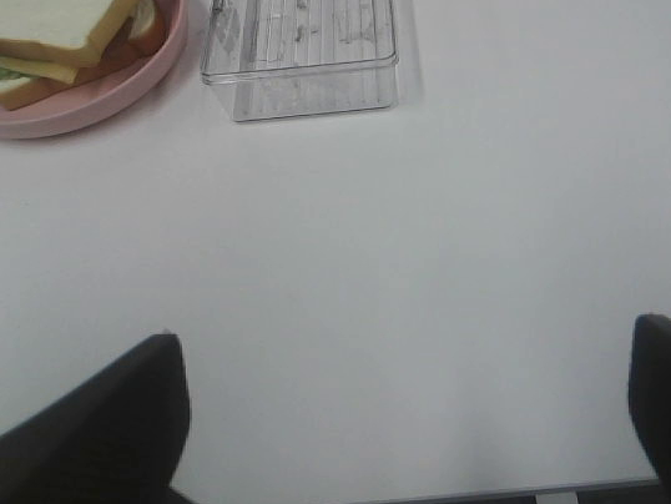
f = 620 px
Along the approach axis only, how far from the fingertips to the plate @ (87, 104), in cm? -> 33.6 centimetres
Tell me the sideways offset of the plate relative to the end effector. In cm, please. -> Left by 20.9 centimetres
